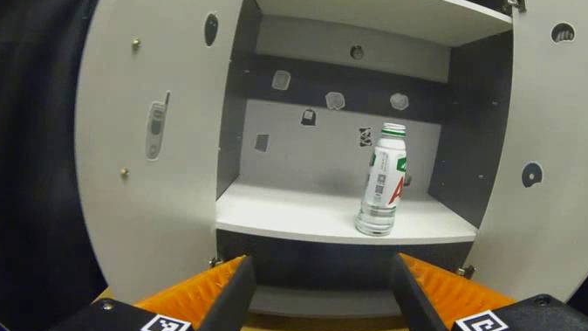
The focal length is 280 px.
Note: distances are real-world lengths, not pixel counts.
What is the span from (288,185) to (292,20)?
0.446 metres

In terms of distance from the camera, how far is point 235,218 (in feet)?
1.417

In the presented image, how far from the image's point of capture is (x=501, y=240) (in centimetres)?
34.4

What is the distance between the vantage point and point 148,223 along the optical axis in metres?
0.208

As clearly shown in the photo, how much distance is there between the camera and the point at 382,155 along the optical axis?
0.394 meters

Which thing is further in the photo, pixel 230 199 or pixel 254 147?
pixel 254 147

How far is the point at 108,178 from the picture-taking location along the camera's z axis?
151 mm

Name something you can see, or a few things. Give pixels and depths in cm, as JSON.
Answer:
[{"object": "shelf", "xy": [300, 220], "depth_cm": 46.0}, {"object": "bottle", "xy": [380, 181], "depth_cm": 40.0}]

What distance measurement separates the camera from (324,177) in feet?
2.239

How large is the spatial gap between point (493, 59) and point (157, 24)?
555 millimetres

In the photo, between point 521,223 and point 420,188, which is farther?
point 420,188

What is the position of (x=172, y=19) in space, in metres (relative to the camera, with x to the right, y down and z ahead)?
(-0.101, -0.125, 0.177)

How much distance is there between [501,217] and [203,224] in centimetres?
44.8

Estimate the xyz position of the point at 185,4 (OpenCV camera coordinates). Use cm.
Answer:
(-9.8, -14.9, 18.7)

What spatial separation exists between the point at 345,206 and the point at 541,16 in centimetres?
53.4

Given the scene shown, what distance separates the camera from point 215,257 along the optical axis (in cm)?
41.3

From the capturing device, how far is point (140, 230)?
0.196 m

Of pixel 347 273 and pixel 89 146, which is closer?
pixel 89 146
